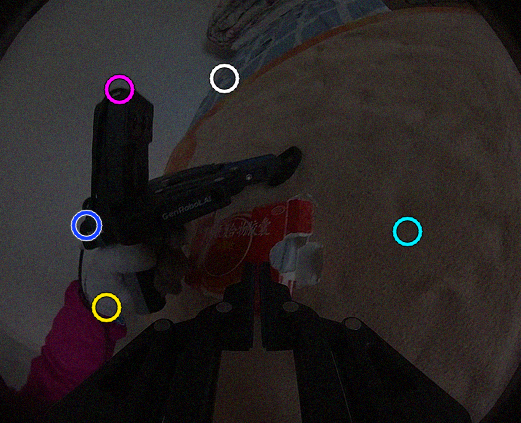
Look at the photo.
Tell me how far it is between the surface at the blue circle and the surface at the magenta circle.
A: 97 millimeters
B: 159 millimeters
A
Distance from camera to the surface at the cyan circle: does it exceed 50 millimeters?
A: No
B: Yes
B
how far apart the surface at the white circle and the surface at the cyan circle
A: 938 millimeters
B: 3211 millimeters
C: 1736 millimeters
A
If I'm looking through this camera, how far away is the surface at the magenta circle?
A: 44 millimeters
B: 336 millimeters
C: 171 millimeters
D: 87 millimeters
D
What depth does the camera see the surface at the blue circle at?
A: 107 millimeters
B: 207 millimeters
A
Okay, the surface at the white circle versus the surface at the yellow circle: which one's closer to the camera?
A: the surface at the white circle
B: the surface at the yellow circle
B
